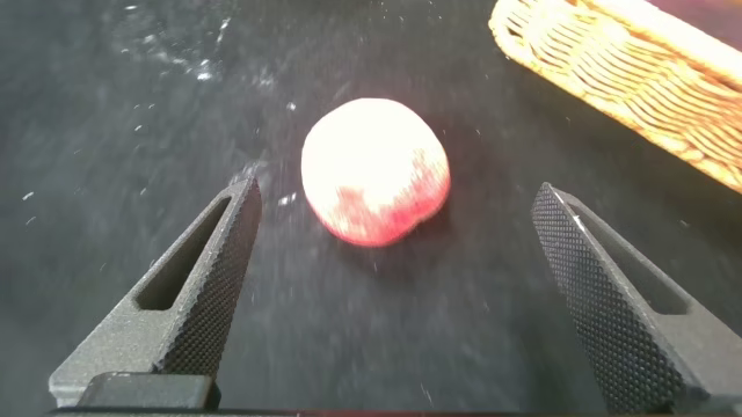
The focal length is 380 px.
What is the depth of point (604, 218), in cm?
19.5
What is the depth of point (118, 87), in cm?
25.0
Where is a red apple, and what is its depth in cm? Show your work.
Pixel: (375, 162)
Endpoints: (333, 111), (412, 229)
Size in the image = sqrt((412 - 333)**2 + (229 - 111)**2) = 142 px
Actual size ~ 6.2 cm
Depth = focal length * actual size / size in the image = 380 * 6.2 / 142 = 16.6 cm
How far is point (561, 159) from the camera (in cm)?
20.2
